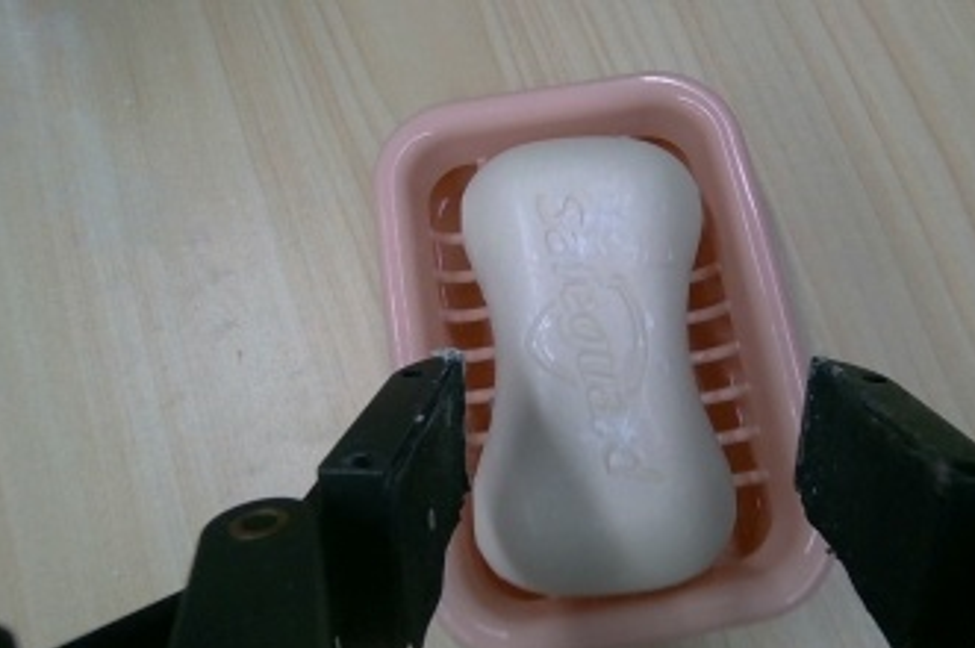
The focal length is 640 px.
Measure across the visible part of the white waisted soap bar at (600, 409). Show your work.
True size ≈ 8.9 cm
Edge pixels: (590, 138), (608, 594)
Size in the image = √((608 − 590)² + (594 − 138)²) = 456 px
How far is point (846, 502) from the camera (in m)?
0.083
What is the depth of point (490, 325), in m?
0.140
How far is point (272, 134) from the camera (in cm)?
18.1
